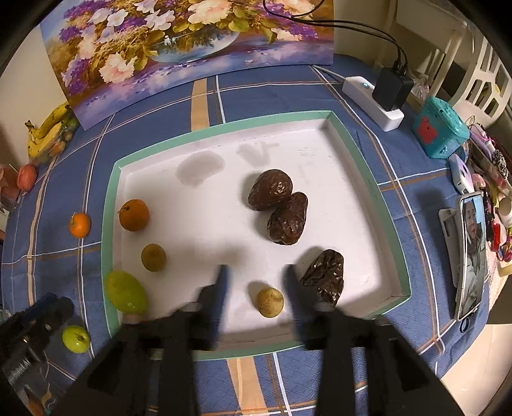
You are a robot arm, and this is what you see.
If the power strip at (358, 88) is to end up where the small brownish-yellow fruit at (269, 298) is now, must it go right or left in the camera view?
A) right
B) left

B)

Scanning sideways across the image, starting from which edge, left or right, would the power strip turn up later?
A) left
B) right

A)

Reading the photo as a north-up map, which of the wrinkled dark fruit at (287, 221) or the power strip would you reach first when walking in from its northern edge?
A) the power strip
B) the wrinkled dark fruit

A)

Would the small brownish-yellow fruit at (269, 298) need a longer hook than the power strip to pull it in to the camera?
A) yes
B) no

B)

